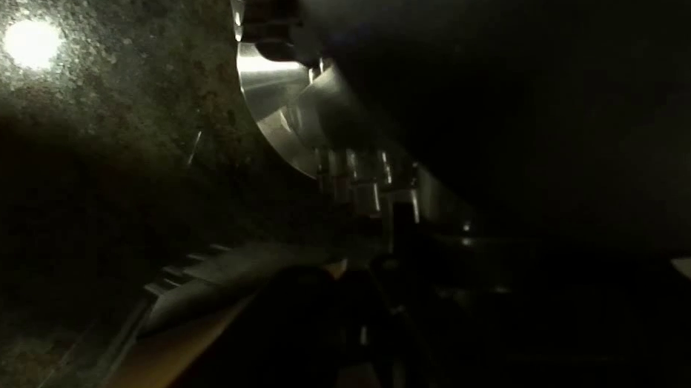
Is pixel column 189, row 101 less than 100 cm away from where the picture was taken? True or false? true
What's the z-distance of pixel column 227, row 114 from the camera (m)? 0.423 m
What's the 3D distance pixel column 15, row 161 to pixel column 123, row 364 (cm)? 16.4 cm
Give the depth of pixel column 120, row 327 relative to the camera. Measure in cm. 42.9 cm
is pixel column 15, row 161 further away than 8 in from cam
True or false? true
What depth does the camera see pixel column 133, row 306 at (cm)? 42.8 cm
